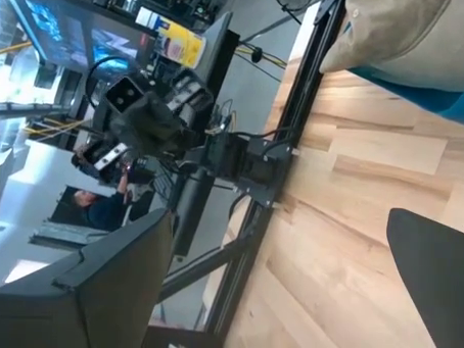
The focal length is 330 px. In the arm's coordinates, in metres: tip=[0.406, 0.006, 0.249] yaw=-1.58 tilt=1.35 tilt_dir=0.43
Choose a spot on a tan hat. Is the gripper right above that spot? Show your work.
Tan hat: pixel (430, 26)
Spot straight below the gripper: right of the image
Offset right in the image ≈ 0.027 m (as if seen from straight overhead; perspective puts the point's pixel left of the landing spot)
Offset up in the image ≈ 0.266 m
Image right, in the arm's axes = (cos(yaw), sin(yaw)) = (cos(-1.58), sin(-1.58)) = (-0.009, -1.000)
Image up, in the arm's axes = (-sin(yaw), cos(yaw)) = (1.000, -0.009)
Move = offset right * image right + offset up * image up = 0.027 * (-0.009, -1.000) + 0.266 * (1.000, -0.009) = (0.266, -0.029) m
Goal = tip + move = (0.406, 0.006) + (0.266, -0.029) = (0.672, -0.023) m
Length of the move = sqrt(0.266^2 + (-0.029)^2) = 0.268 m
Lined up (within 0.02 m)? 0.268 >= 0.02, so no
